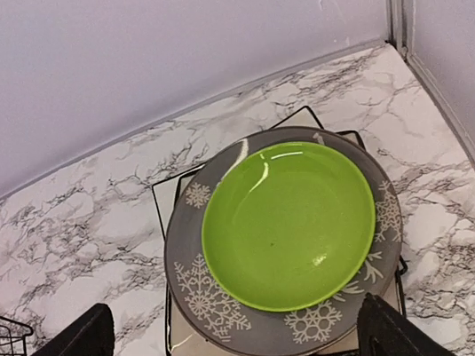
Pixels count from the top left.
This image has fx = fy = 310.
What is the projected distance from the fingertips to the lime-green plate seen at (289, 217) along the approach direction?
150 millimeters.
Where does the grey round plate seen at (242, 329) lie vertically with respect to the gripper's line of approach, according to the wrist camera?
Down by 126 millimeters.
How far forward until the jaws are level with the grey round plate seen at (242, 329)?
81 millimeters.
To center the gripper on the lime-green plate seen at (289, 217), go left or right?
Right.
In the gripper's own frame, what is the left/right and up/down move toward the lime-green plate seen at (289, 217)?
Right by 50 millimeters / down by 64 millimeters.
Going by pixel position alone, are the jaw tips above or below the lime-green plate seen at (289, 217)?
Below.
